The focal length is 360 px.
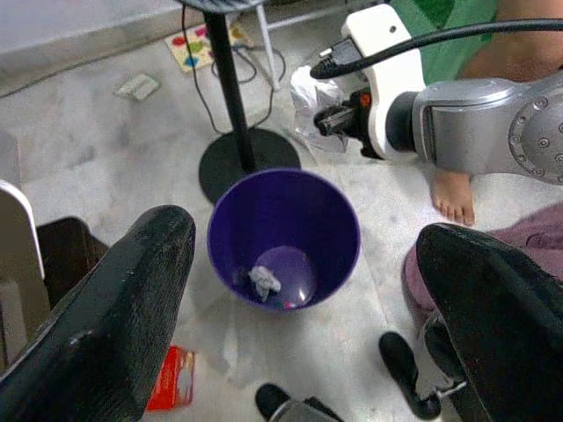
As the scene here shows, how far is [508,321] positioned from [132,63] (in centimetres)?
132.1

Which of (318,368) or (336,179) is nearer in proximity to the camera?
(318,368)

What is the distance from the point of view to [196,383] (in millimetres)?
776

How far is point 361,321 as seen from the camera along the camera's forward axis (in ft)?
2.69

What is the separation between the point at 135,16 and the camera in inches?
45.31

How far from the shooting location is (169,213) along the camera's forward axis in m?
0.09

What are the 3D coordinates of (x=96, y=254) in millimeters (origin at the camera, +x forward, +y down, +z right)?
(534, 64, -280)

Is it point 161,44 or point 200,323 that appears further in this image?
point 161,44

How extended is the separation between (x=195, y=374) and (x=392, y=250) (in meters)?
0.54

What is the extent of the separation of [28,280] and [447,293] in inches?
15.81

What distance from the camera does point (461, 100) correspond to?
0.712 ft

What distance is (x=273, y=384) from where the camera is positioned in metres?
0.76

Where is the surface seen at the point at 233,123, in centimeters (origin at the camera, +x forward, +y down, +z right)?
(82.4, -20.2, -11.7)

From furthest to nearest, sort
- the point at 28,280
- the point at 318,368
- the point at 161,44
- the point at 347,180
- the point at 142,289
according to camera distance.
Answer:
1. the point at 161,44
2. the point at 347,180
3. the point at 318,368
4. the point at 28,280
5. the point at 142,289

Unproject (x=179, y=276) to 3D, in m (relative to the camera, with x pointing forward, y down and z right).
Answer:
(0.091, 0.016, -0.026)

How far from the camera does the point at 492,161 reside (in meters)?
0.22

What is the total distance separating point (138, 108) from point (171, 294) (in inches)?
44.60

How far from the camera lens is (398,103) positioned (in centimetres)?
26.3

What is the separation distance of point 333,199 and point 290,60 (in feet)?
2.24

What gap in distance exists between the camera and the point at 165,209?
9.4 centimetres

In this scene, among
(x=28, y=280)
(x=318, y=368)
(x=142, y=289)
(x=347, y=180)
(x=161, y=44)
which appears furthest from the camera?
(x=161, y=44)

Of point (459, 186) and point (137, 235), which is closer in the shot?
point (137, 235)

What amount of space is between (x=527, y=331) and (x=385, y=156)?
0.785ft
